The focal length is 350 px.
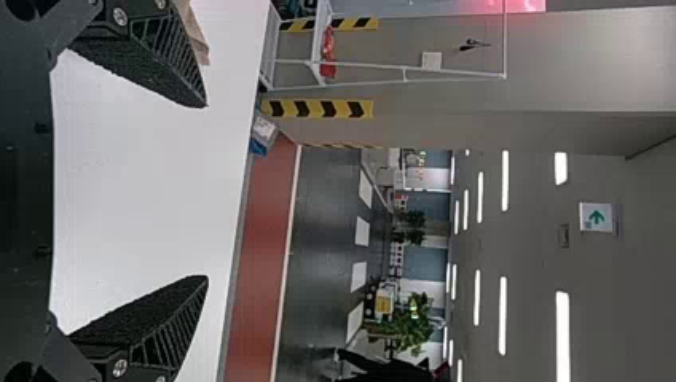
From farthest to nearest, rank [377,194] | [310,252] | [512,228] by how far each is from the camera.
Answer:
1. [377,194]
2. [512,228]
3. [310,252]

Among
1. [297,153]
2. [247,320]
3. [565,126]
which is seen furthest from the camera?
[297,153]

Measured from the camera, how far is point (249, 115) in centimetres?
64.6

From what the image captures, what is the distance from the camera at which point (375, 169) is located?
8.406 metres

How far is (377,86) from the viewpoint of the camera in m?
2.348

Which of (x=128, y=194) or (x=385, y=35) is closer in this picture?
(x=128, y=194)

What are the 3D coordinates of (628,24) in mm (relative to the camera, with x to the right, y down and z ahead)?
(1736, -1004, 2087)

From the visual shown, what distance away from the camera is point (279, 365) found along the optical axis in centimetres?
318.0

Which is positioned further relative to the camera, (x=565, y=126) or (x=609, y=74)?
(x=565, y=126)

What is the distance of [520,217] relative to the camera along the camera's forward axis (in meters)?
5.566

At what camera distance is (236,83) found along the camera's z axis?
1.972 feet

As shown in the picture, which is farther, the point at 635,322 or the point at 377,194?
the point at 377,194

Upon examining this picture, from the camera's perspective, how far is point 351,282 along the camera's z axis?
671.7 cm

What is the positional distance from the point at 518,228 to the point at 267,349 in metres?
4.490

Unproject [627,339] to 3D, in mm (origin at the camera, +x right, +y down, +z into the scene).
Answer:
(2149, 1139, 2596)

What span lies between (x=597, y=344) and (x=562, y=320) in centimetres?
65.8

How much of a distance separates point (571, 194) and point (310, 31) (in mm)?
3157

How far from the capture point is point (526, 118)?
2210 millimetres

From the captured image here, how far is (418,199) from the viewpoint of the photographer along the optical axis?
13.062 meters

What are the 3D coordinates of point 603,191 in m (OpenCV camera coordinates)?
(2.296, 0.020, 3.025)

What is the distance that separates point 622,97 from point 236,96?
92.01 inches

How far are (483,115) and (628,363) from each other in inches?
86.21

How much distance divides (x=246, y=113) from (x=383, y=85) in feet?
6.079
